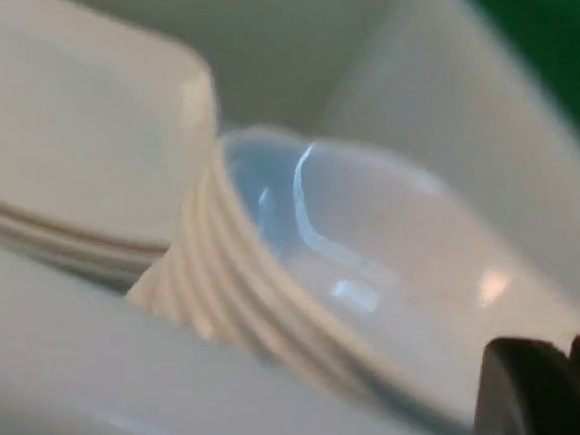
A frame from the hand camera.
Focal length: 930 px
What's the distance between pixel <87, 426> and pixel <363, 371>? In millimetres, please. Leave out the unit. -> 95
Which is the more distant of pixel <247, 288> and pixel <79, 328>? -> pixel <247, 288>
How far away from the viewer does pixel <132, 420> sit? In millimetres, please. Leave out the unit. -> 135
